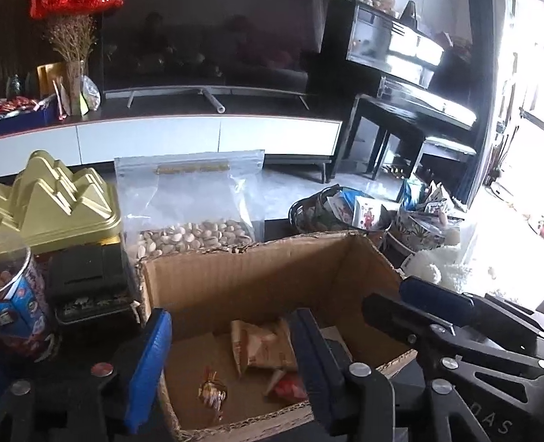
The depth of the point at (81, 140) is 1.005 meters.
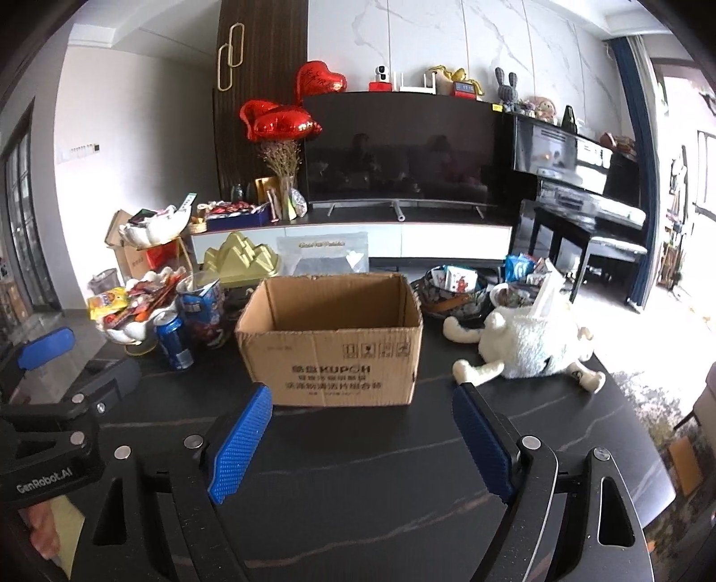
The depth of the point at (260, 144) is 1.389 meters.
